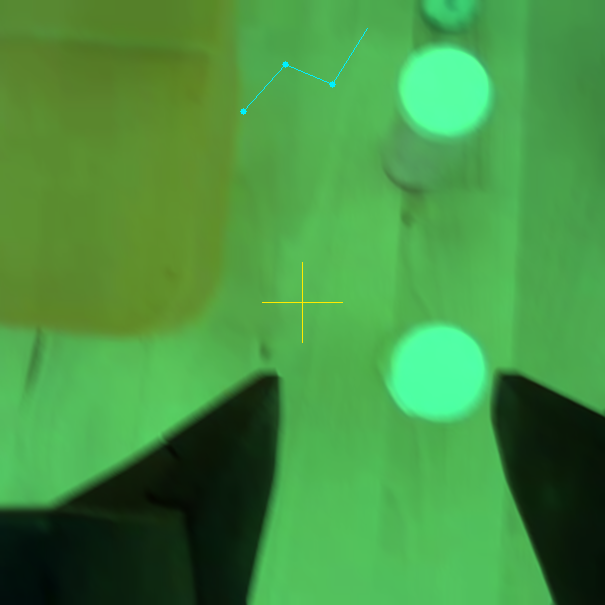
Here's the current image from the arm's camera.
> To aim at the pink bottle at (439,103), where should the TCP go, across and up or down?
Right by 0.020 metres, then up by 0.058 metres.
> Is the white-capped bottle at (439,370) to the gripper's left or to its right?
Right.
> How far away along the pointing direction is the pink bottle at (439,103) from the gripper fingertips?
0.072 metres.
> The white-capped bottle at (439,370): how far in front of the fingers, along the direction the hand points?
0.039 metres.
